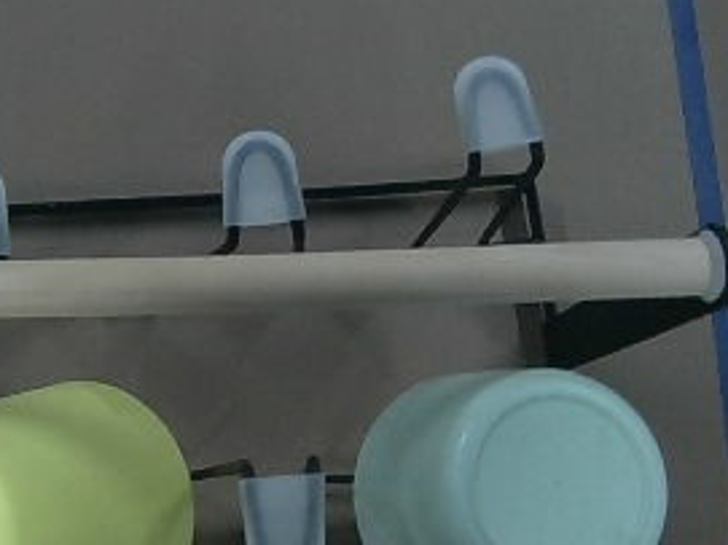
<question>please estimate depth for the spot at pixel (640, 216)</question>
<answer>around 50.7 centimetres</answer>
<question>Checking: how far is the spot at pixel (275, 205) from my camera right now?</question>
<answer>around 32.5 centimetres</answer>
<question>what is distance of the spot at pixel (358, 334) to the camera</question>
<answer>around 48.5 centimetres</answer>
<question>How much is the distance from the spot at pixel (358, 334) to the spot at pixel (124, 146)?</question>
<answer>around 12.0 centimetres</answer>
